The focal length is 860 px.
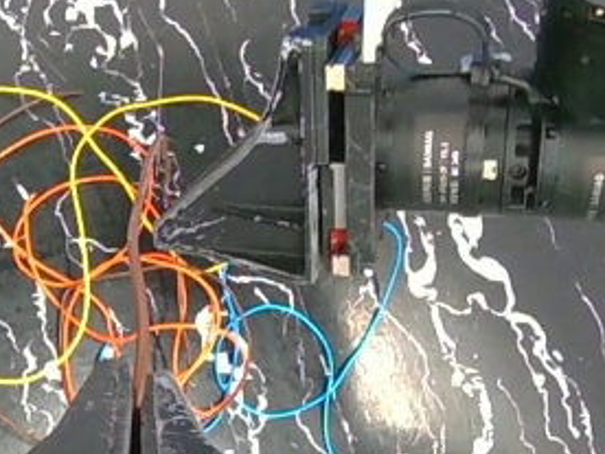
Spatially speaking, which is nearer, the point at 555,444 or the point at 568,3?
the point at 568,3

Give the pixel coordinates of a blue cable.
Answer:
[332,391]

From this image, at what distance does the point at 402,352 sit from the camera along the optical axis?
497 millimetres

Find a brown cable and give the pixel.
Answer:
(141, 244)

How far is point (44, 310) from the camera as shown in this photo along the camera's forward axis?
425 millimetres

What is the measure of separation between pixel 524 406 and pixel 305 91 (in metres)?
0.282

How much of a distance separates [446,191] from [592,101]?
0.199ft

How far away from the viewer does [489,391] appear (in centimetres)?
51.3

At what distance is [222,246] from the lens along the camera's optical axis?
14.73 inches

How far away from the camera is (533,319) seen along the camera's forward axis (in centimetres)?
53.6

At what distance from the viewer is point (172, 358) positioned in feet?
1.458

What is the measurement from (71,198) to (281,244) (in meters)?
0.138

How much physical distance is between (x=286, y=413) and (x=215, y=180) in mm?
157

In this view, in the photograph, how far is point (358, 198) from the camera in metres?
0.334

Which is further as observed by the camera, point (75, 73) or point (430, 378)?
point (430, 378)

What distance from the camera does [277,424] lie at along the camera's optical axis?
458 millimetres

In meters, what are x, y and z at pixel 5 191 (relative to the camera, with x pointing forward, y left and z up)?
(0.431, 0.155, 0.019)

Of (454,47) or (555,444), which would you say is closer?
(555,444)

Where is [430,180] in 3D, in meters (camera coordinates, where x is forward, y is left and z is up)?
(0.335, -0.046, 0.017)
